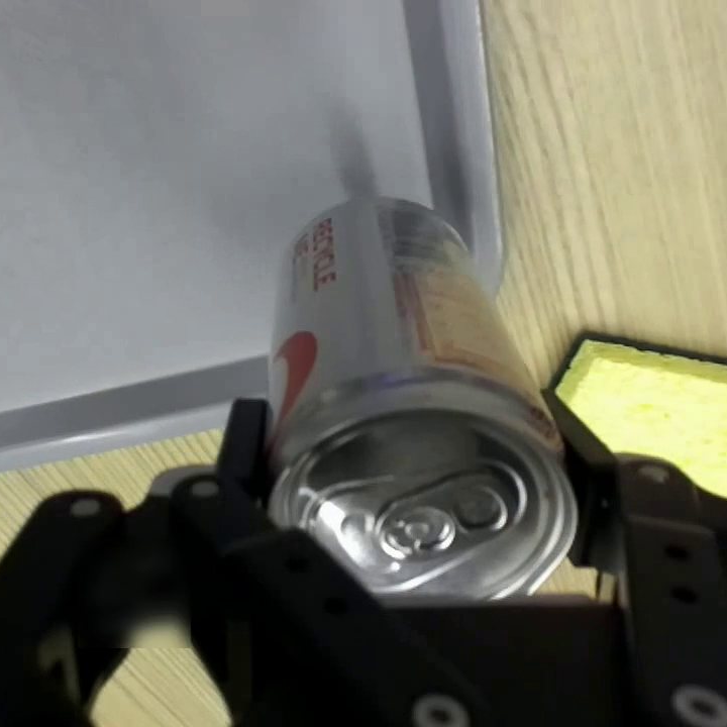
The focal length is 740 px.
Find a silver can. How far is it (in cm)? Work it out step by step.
Pixel: (422, 481)
Endpoints: (271, 398), (540, 398)
Size in the image = 540 - 271 = 269 px
Real size ≈ 5.2 cm
Depth = focal length × real size / size in the image = 740 × 5.2 / 269 = 14.3 cm
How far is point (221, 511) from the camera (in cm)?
11.1
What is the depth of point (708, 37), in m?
0.23
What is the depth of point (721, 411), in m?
0.28
